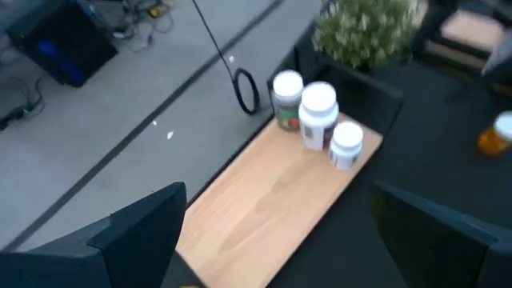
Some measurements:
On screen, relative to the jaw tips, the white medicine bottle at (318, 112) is higher.
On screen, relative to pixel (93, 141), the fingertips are lower.
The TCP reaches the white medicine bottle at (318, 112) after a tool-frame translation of 0.08 m right, 0.03 m down and 0.30 m forward.
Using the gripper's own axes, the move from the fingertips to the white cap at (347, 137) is 0.13 m right, 0.07 m down and 0.29 m forward.
